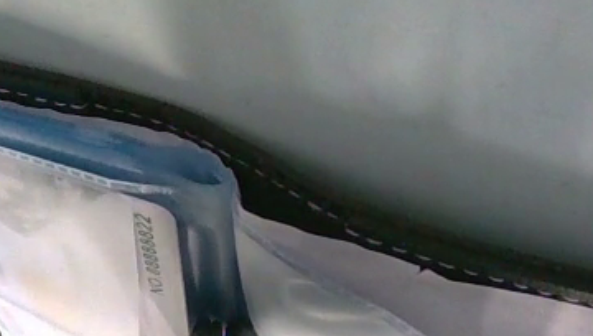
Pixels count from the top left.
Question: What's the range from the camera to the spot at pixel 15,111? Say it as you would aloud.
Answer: ten centimetres

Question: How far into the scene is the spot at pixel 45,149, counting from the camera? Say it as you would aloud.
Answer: ten centimetres

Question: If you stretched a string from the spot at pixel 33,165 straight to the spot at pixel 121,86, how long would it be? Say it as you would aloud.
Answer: two centimetres

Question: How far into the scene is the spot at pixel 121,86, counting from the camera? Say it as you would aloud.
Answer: ten centimetres

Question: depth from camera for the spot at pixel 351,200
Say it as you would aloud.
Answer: ten centimetres

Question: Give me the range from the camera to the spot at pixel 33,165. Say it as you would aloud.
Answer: eleven centimetres

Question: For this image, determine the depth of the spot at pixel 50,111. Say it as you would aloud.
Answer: ten centimetres

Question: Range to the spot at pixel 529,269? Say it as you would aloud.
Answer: nine centimetres

